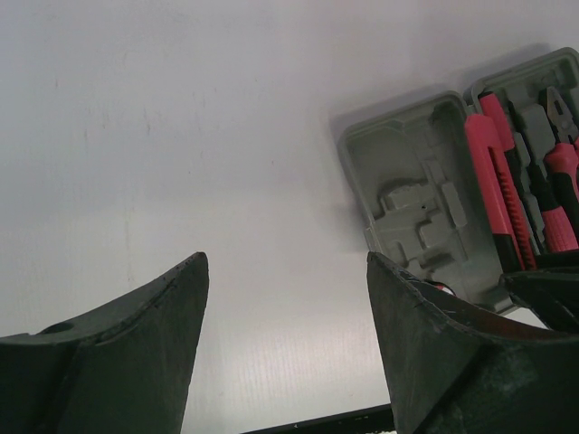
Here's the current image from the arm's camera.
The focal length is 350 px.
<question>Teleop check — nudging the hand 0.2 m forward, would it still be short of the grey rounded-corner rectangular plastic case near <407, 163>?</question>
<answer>No.</answer>
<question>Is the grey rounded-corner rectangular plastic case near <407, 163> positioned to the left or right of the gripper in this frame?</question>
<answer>Right.</answer>
